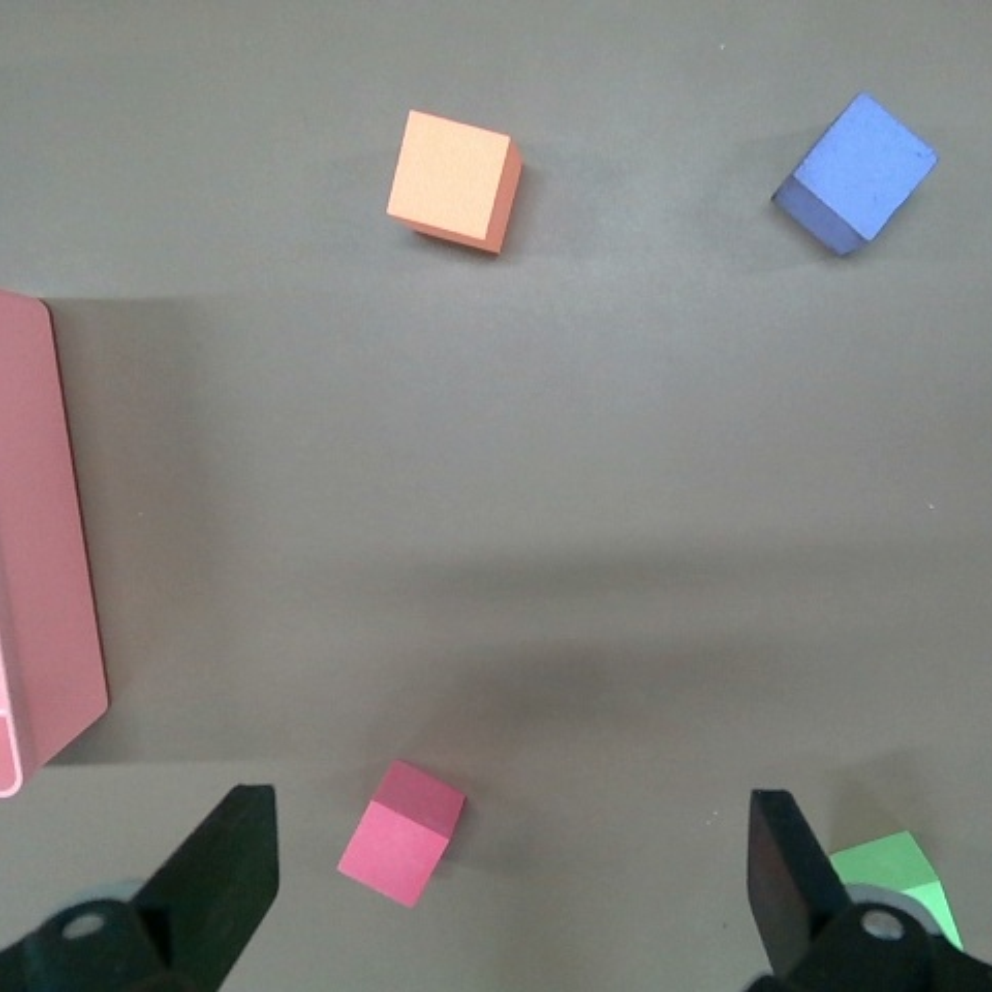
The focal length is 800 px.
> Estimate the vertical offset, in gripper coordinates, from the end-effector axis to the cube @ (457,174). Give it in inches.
8.9in up
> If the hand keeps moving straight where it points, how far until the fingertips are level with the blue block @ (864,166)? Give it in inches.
~11.9in
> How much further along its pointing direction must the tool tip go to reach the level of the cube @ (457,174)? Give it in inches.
~12.4in
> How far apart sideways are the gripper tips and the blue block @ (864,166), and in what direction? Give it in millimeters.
177mm to the right
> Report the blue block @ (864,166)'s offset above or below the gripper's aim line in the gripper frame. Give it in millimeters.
226mm up
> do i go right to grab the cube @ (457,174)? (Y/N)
N
